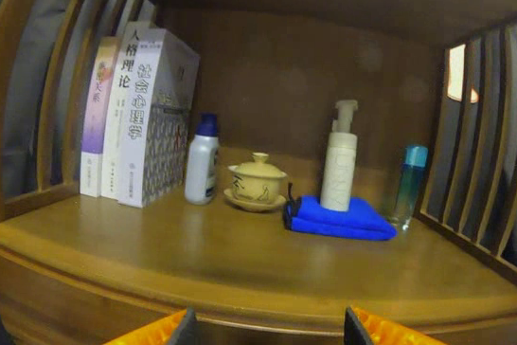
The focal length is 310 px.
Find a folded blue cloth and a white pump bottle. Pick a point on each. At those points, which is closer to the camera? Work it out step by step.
Folded blue cloth: pixel (340, 220), depth ~ 36.5 cm
White pump bottle: pixel (340, 159), depth ~ 42.7 cm
Depths: 36.5 < 42.7
Closer: folded blue cloth
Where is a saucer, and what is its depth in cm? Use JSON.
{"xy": [255, 207], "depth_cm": 40.6}
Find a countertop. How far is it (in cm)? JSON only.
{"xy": [244, 265], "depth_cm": 25.4}
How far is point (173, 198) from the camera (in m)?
0.420
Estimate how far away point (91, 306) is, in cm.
18.2
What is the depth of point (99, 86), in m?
0.328
